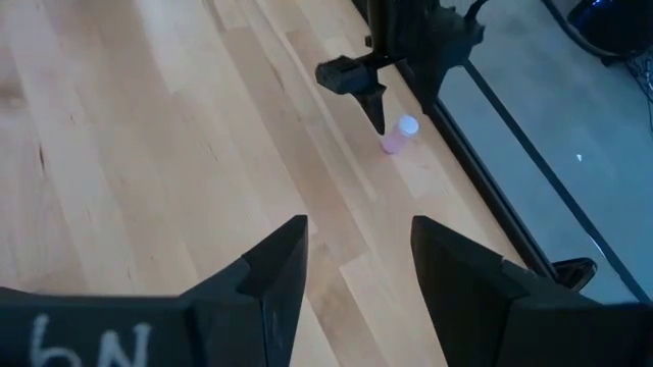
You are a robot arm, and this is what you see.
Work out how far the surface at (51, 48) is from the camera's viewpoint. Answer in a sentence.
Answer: From the lens, the surface at (51, 48) is about 401 mm away.
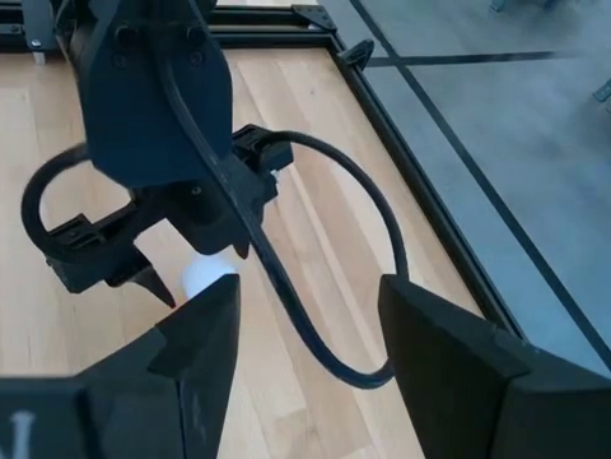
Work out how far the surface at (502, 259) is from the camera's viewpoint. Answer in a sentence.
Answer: From the lens, the surface at (502, 259) is about 1737 mm away.
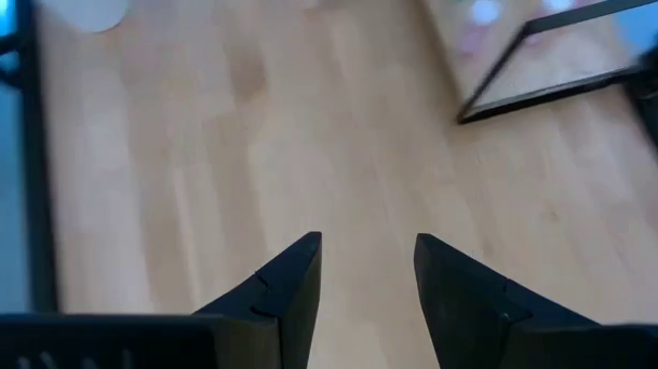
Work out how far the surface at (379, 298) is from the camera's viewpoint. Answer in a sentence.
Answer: From the lens, the surface at (379, 298) is about 381 mm away.
